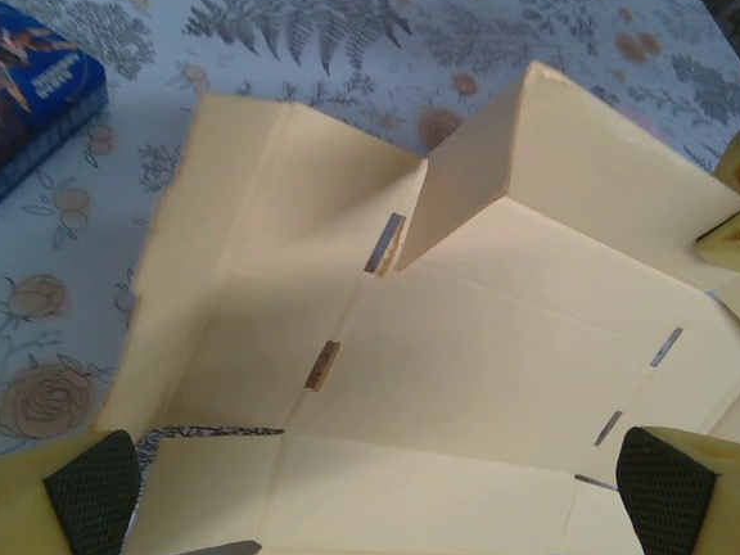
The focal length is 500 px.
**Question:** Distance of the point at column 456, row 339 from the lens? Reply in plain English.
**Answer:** 173 mm from the camera.

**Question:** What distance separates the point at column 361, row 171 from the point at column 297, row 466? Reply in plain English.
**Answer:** roughly 103 mm

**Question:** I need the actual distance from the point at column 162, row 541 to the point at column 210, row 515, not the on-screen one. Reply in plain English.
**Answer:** Around 15 mm, point to point.

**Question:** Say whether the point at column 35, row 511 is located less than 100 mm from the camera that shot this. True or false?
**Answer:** true

